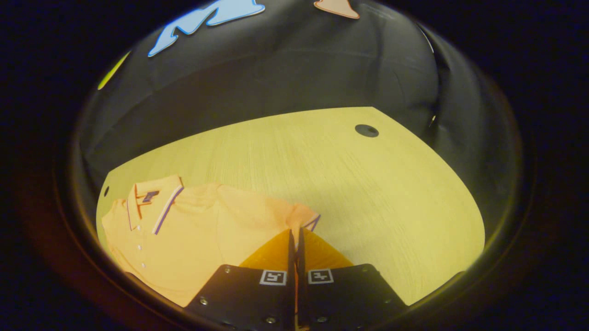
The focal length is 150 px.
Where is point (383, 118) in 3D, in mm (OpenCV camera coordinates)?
(233, -153, 314)

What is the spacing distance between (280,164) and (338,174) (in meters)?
0.082

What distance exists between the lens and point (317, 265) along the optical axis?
76 millimetres

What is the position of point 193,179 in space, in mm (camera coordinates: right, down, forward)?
(-161, 19, 193)

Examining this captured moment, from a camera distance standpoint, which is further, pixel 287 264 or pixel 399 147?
pixel 399 147

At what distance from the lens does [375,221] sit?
136 millimetres

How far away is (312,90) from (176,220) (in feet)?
1.373

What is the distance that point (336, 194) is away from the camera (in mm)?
168

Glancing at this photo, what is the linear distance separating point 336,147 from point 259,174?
12.9cm

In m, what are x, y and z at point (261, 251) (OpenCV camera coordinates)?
(-0.027, 0.073, 0.097)

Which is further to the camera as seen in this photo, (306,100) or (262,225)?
(306,100)

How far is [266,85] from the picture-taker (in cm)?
29.2

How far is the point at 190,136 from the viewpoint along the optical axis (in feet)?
0.993

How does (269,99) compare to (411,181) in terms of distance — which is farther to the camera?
(269,99)

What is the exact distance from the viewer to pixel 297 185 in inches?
7.09

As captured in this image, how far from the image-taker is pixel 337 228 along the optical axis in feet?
0.447

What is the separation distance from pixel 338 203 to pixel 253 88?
1.078ft

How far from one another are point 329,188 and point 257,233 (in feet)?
0.338

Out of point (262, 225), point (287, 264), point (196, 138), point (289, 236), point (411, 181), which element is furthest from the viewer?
point (196, 138)

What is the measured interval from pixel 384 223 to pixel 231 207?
0.602 feet

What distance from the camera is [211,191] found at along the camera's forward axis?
18.1cm

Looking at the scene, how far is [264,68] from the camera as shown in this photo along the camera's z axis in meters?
0.258

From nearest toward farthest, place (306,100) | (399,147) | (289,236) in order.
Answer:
(289,236) < (399,147) < (306,100)
